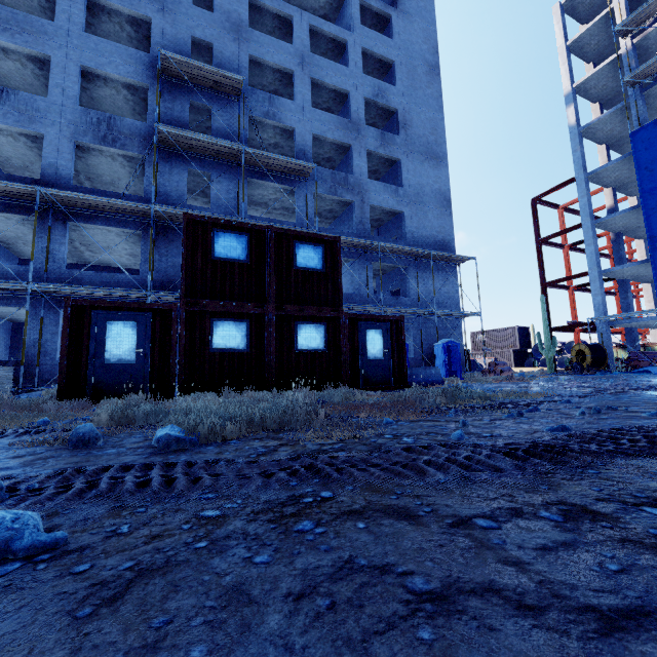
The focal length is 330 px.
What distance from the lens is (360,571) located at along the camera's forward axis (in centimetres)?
110

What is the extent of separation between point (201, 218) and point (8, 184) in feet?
32.2

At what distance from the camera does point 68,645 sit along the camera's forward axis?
0.83 m

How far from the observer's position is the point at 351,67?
2289 centimetres

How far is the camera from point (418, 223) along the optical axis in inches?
926

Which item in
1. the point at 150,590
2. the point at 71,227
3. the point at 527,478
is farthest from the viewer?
the point at 71,227

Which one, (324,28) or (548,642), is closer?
(548,642)

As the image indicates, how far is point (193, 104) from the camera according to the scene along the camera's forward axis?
18.1 m

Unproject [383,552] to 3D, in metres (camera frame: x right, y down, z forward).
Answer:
(0.20, 0.83, 1.21)

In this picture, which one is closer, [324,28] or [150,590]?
[150,590]

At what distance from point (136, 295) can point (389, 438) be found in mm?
14100

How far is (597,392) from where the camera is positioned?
747 cm

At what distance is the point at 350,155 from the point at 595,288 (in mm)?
21104

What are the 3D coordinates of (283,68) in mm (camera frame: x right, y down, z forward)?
(-2816, -16413, 20719)

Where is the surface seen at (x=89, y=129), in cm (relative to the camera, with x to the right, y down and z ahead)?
(-1136, -945, 1563)

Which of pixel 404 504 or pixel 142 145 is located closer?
pixel 404 504

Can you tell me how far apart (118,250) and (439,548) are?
23117 millimetres

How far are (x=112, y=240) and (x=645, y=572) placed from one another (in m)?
22.1

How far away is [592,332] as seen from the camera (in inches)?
1233

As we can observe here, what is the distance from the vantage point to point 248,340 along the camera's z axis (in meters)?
9.47

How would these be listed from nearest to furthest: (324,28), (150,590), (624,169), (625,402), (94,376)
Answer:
(150,590), (625,402), (94,376), (324,28), (624,169)

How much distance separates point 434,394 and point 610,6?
114 feet

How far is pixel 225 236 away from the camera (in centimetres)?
963
